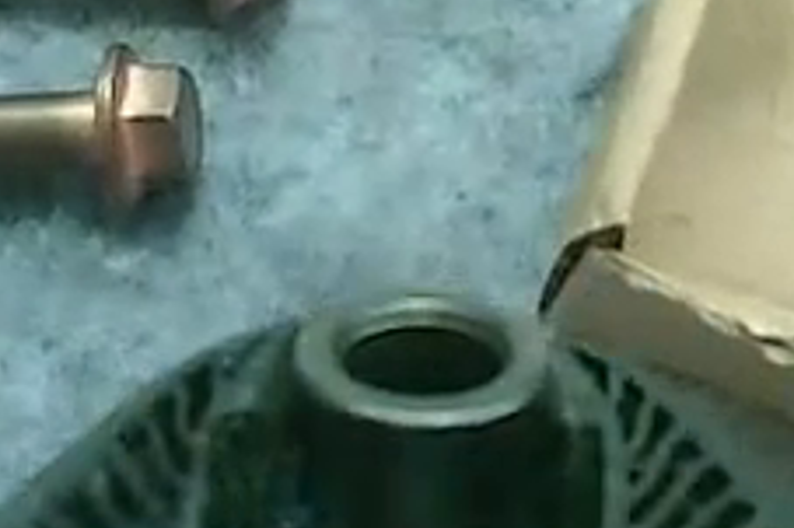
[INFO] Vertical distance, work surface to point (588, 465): 0.08 metres
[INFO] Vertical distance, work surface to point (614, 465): 0.08 metres
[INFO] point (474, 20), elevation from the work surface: 0.00 metres
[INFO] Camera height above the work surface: 0.19 metres
